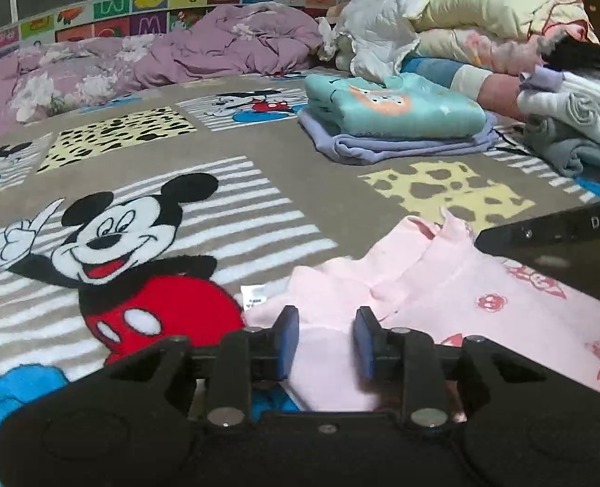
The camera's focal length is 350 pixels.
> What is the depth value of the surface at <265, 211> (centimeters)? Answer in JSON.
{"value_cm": 26.5}
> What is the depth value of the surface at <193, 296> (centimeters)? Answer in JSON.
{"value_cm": 18.5}
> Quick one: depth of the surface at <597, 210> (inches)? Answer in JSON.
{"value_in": 5.1}
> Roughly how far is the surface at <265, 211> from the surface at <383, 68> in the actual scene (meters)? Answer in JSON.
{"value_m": 0.844}
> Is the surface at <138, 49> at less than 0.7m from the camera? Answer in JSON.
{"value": false}
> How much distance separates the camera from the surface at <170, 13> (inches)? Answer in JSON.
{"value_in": 46.6}
